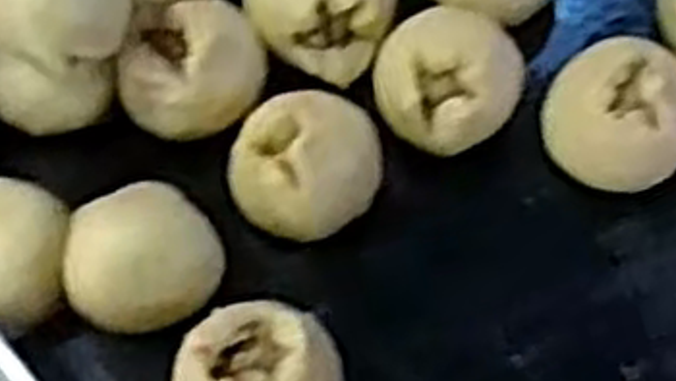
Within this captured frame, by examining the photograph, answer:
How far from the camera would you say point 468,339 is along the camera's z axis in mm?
691

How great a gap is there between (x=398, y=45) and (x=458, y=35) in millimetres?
31

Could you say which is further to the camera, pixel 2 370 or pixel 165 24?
pixel 165 24

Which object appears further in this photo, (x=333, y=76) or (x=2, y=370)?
(x=333, y=76)

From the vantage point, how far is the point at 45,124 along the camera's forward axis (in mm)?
717

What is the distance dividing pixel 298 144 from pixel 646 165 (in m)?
0.17

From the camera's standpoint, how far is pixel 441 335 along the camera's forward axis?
0.69 meters

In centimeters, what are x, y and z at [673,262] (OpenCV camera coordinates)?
(17.1, 3.7, 70.1)

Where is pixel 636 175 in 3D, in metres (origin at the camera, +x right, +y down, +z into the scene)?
(0.149, -0.008, 0.685)

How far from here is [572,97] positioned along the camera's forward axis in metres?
0.69

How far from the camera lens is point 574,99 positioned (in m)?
0.69

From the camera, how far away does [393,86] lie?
70.6 cm

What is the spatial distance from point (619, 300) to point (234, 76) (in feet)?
0.75

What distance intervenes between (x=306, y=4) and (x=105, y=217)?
15.9 cm

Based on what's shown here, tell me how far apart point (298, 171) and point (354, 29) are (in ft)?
0.34

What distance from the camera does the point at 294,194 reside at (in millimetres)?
669

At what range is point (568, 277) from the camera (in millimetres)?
704

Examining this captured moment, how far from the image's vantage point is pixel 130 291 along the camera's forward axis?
0.65 metres

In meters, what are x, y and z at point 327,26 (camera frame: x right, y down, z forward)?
(-0.006, -0.088, 0.726)

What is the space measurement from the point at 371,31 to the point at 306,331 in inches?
7.26
